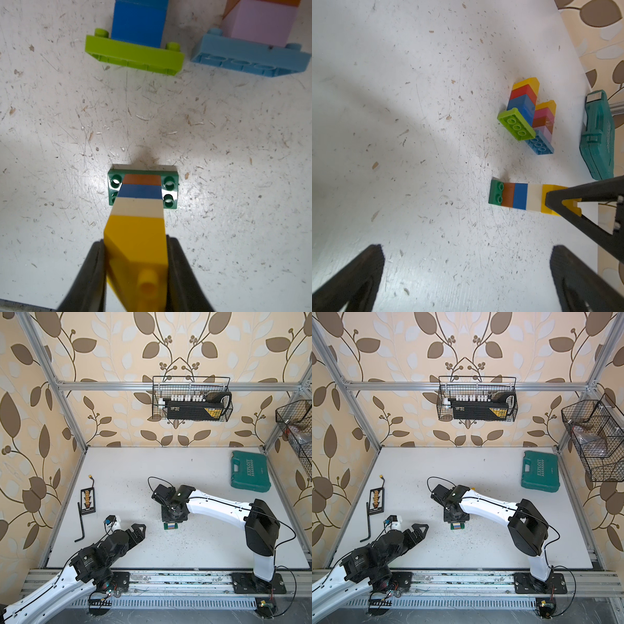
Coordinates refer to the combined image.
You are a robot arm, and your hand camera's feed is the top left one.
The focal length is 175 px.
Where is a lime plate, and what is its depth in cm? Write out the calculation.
Position in the image: (133, 55)
Edges: (85, 42), (183, 61)
Size in pixels = sqrt((183 - 85)^2 + (61 - 42)^2) = 100 px
Actual size: about 6.2 cm
Distance from the camera = focal length * actual size / size in pixels = 175 * 6.2 / 100 = 10.8 cm
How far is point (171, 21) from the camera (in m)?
0.13
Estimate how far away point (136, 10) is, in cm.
10.3
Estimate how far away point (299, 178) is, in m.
0.15
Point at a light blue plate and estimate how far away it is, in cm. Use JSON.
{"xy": [250, 60], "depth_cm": 10.6}
